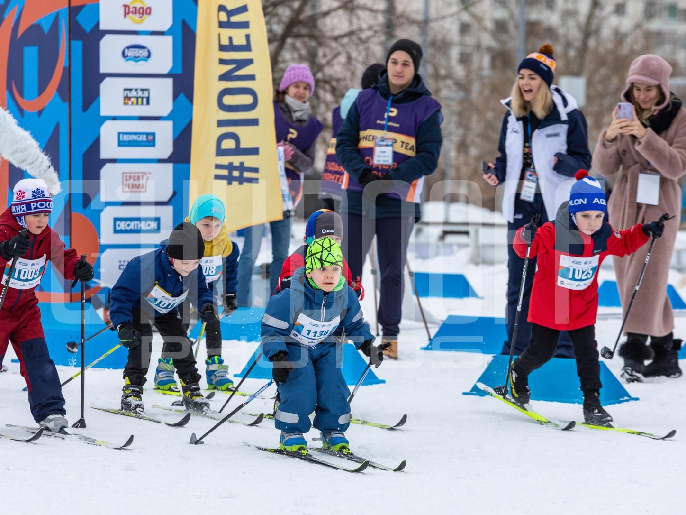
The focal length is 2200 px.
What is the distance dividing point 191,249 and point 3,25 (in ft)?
16.9

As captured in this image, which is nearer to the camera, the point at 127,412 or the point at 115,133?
the point at 127,412

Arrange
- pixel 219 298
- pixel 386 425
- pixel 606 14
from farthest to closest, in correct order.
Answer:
pixel 606 14 > pixel 219 298 > pixel 386 425

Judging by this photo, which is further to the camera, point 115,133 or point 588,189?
point 115,133

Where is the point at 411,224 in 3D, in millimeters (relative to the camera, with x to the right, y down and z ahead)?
(489, -237, 15631)

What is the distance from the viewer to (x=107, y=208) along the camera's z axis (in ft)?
52.2

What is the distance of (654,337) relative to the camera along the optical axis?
14661 mm

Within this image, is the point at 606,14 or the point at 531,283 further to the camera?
the point at 606,14

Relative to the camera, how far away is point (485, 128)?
207 feet

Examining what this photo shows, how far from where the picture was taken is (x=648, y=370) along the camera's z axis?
14.6m

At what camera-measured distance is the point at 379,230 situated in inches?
612

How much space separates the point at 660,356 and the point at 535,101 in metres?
1.90

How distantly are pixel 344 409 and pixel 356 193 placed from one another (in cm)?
558

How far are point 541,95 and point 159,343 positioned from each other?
366cm

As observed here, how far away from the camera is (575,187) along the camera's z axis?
12036mm

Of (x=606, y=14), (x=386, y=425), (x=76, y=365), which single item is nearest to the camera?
(x=386, y=425)

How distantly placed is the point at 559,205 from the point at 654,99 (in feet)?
3.35

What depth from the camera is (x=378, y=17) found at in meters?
35.1

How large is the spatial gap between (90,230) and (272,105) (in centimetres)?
177

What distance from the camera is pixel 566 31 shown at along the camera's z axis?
225 feet

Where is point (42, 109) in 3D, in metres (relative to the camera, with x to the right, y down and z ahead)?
(-2.15, -1.06, 15.73)

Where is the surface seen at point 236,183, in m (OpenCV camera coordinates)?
(-0.80, -0.55, 16.47)

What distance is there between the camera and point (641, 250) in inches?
584
